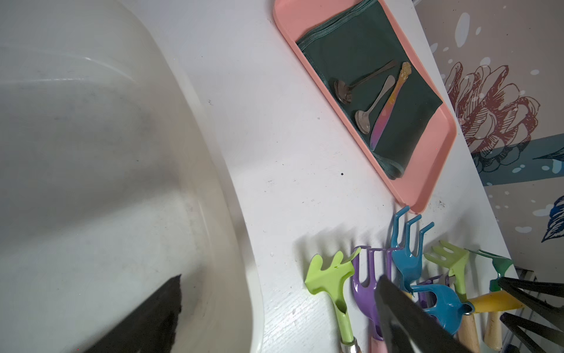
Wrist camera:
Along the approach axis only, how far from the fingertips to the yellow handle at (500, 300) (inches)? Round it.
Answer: Estimated 5 inches.
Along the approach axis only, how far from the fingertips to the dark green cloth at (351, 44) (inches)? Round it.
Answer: Estimated 13 inches.
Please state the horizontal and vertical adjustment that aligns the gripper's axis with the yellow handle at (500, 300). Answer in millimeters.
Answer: To line the gripper up with the yellow handle at (500, 300) in its own frame, it should move 331 millimeters to the right and 204 millimeters down.
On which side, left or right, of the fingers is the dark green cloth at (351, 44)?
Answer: Confirmed: right.
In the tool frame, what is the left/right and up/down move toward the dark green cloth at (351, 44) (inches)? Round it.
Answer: Move the gripper 5 inches to the right and 5 inches up.
